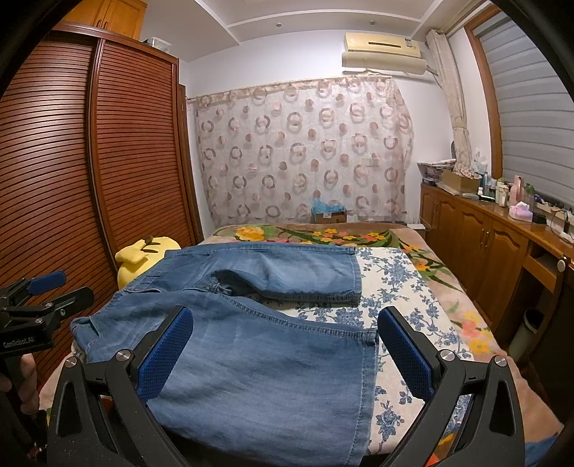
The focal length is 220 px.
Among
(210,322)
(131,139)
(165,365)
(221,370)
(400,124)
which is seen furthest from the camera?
(400,124)

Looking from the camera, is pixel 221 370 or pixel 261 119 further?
pixel 261 119

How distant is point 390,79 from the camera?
5.046ft

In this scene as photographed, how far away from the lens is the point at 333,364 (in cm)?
22.9

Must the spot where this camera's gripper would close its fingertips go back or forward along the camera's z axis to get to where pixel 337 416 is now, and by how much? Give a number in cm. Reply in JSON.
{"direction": "forward", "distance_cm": 3.2}

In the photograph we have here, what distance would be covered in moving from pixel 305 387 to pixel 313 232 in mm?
1278

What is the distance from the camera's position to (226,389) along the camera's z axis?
20.1 cm

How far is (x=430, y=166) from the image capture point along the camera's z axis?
1638 mm

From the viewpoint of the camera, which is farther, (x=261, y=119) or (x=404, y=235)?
(x=261, y=119)

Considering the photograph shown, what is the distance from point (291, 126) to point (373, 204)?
3.544ft

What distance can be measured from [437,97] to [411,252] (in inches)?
70.87

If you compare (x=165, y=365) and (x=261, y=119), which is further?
(x=261, y=119)

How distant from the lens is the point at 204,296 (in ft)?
1.110

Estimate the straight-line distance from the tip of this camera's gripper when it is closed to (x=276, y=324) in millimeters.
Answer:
193

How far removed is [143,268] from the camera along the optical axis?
72.1 centimetres

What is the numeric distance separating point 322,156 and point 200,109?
140.7cm

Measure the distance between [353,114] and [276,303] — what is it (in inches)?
79.13

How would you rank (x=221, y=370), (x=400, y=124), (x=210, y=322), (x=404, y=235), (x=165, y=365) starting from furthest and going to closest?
(x=400, y=124), (x=404, y=235), (x=210, y=322), (x=221, y=370), (x=165, y=365)

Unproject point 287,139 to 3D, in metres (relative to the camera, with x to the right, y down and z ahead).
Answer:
(0.036, -0.979, 1.954)

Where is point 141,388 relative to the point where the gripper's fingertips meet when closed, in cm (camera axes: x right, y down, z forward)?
(-5.0, 1.4, -7.6)

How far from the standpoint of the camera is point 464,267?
1.204 m

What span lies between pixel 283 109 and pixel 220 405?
7.251 ft

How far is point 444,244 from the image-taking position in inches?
59.20

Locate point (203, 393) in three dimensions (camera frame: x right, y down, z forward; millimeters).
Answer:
(-86, 162, 190)

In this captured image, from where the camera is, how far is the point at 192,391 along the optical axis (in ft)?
0.621

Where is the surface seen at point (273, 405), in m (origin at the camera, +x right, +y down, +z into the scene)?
(-0.010, 0.163, 0.182)

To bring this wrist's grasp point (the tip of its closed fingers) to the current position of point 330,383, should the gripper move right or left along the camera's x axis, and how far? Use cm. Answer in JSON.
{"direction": "right", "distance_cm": 5.0}
